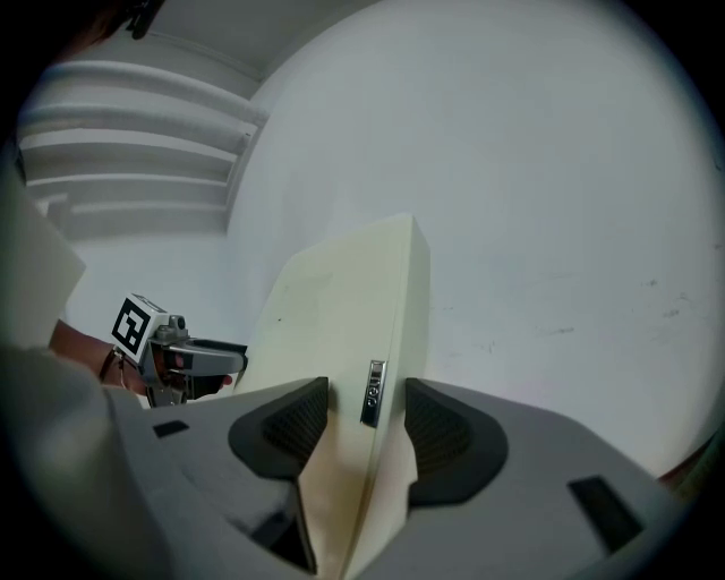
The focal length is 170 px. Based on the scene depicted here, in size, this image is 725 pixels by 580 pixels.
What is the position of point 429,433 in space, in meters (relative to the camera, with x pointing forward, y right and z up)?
(0.074, 0.036, -0.078)

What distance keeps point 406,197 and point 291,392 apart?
38.2 cm

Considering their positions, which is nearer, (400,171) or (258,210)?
(400,171)

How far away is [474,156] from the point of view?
0.251m

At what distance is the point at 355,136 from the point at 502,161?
0.359 m

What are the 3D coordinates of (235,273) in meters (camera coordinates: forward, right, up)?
(0.801, -0.704, 0.094)

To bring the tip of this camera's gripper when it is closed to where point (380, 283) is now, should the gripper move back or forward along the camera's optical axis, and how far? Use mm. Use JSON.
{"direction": "forward", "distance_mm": 24}

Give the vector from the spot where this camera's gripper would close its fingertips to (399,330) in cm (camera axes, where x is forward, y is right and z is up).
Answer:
(0.5, 3.0, 2.7)

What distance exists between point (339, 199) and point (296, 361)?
0.410m

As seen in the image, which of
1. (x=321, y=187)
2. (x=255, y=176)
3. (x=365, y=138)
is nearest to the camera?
(x=365, y=138)

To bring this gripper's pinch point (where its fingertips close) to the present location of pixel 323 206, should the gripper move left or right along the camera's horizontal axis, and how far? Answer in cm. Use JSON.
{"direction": "left", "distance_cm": 10.8}

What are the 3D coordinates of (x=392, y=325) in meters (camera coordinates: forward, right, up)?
(0.115, 0.019, -0.024)

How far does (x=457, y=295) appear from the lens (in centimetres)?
31.5

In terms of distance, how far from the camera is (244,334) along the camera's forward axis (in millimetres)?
832

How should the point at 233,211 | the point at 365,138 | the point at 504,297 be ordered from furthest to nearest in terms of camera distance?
the point at 233,211 > the point at 365,138 > the point at 504,297

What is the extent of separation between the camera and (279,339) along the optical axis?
0.164 m

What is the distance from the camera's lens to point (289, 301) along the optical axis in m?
0.184

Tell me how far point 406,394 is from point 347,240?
5.66 inches

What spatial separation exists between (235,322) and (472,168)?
1209 millimetres

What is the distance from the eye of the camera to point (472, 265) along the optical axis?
292mm

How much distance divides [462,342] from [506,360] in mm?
102

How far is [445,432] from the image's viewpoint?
0.062 meters

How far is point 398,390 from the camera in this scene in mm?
100

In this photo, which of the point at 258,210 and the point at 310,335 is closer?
the point at 310,335

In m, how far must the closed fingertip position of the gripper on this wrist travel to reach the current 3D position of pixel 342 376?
0.014

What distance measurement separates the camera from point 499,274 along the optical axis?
0.885ft
